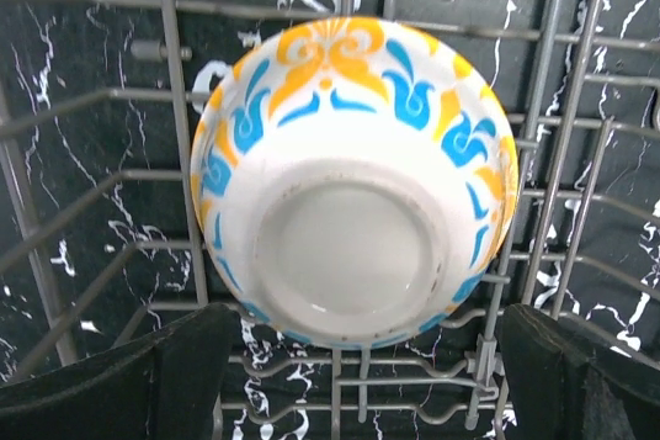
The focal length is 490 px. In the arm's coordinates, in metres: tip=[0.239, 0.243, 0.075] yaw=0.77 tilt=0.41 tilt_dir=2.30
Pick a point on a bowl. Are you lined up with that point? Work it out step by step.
Bowl: at (355, 154)
Where the gripper would land: (366, 313)
Offset right in the picture ≈ -0.003 m
Offset up in the picture ≈ 0.049 m
Picture right, in the arm's axes = (cos(yaw), sin(yaw)) = (cos(0.77), sin(0.77)) = (0.718, 0.696)
Picture up, in the arm's axes = (-sin(yaw), cos(yaw)) = (-0.696, 0.718)
Move = offset right × picture right + offset up × picture up = -0.003 × (0.718, 0.696) + 0.049 × (-0.696, 0.718) = (-0.036, 0.033) m
Target = tip + move = (0.239, 0.243) + (-0.036, 0.033) = (0.203, 0.276) m
Length of the move = √((-0.036)² + 0.033²) = 0.049 m
Lined up (within 0.02 m)? 0.049 ≥ 0.02, so no
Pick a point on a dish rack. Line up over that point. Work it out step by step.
Dish rack: at (483, 370)
Where the gripper would land: (366, 313)
Offset right in the picture ≈ 0.056 m
Offset up in the picture ≈ -0.069 m
Picture right, in the arm's axes = (cos(yaw), sin(yaw)) = (cos(0.77), sin(0.77)) = (0.718, 0.696)
Picture up, in the arm's axes = (-sin(yaw), cos(yaw)) = (-0.696, 0.718)
Move = offset right × picture right + offset up × picture up = 0.056 × (0.718, 0.696) + (-0.069) × (-0.696, 0.718) = (0.088, -0.011) m
Target = tip + move = (0.239, 0.243) + (0.088, -0.011) = (0.327, 0.232) m
Length of the move = √(0.088² + (-0.011)²) = 0.089 m
Lined up before moving (within 0.02 m)? 0.089 ≥ 0.02, so no
